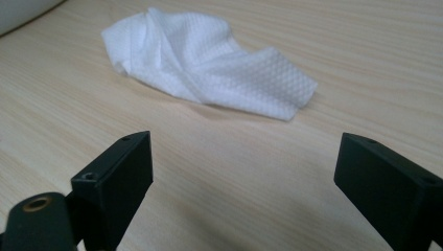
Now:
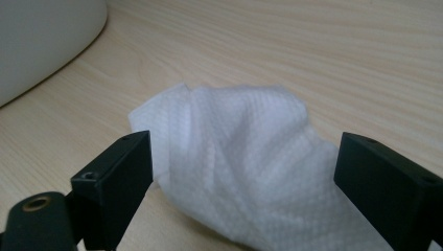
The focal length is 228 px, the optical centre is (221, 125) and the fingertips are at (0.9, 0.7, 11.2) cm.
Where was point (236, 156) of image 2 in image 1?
[177, 46]
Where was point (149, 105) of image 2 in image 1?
[117, 25]
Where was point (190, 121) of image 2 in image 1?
[146, 30]
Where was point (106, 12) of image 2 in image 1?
out of view
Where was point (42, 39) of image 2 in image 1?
out of view
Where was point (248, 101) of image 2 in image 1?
[187, 18]
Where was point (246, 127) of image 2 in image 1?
[184, 32]
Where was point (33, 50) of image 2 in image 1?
out of view
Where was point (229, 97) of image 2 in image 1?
[173, 16]
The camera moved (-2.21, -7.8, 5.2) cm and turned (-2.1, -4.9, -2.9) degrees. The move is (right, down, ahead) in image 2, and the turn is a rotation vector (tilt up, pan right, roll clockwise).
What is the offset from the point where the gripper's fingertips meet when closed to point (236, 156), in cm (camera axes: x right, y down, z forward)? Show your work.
In image 1: (177, 46)
Lens distortion: small
Corrected for the turn = (177, 46) rotated by (2.1, 4.9, 2.9) degrees = (201, 36)
Parallax in y = 36 − 156 = -120 px
Pixels from centre = 36 − 125 = -89 px
Depth = (focal length × move down − pixels from centre × move ahead) / parallax = (228 × (-7.8) − (-89) × 5.2) / (-120) = (-1778.4 − (-462.8)) / (-120) = -1315.6 / (-120) = 11.0 cm
Right of the camera = (x − centre x) × depth / focal length = (236 − 221) × 11.0 / 228 = 0.7 cm
Down from the camera = (y − centre y) × depth / focal length = (156 − 125) × 11.0 / 228 = 1.5 cm
From the fingertips = (right, down, depth) − fingertips = (0.7, 1.5, 11.0) − (0.9, 0.7, 11.2) = (-0.2, 0.8, -0.2) cm
Between the fingers? yes
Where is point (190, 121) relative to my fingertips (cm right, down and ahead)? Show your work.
In image 1: (146, 30)
Lens distortion: small
Corrected for the turn = (146, 30) rotated by (2.1, 4.9, 2.9) degrees = (171, 19)
Parallax in y = 19 − 121 = -102 px
Pixels from centre = 19 − 125 = -106 px
Depth = (focal length × move down − pixels from centre × move ahead) / parallax = (228 × (-7.8) − (-106) × 5.2) / (-102) = (-1778.4 − (-551.2)) / (-102) = -1227.2 / (-102) = 12.0 cm
Right of the camera = (x − centre x) × depth / focal length = (190 − 221) × 12.0 / 228 = -1.6 cm
Down from the camera = (y − centre y) × depth / focal length = (121 − 125) × 12.0 / 228 = -0.2 cm
From the fingertips = (right, down, depth) − fingertips = (-1.6, -0.2, 12.0) − (0.9, 0.7, 11.2) = (-2.5, -0.9, 0.8) cm
Between the fingers? maybe
